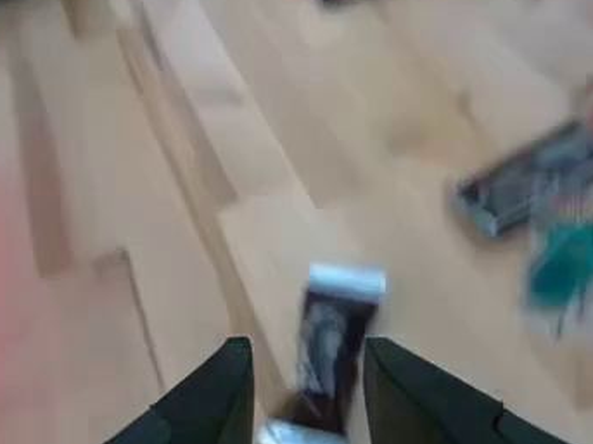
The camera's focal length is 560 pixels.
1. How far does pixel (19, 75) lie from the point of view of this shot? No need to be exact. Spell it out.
Three hundred fifty-one millimetres.
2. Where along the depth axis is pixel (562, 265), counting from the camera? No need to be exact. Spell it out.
Two hundred seventeen millimetres.
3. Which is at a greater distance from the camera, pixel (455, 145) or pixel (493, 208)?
Pixel (455, 145).
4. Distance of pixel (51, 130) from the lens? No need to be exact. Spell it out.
Three hundred fourteen millimetres.
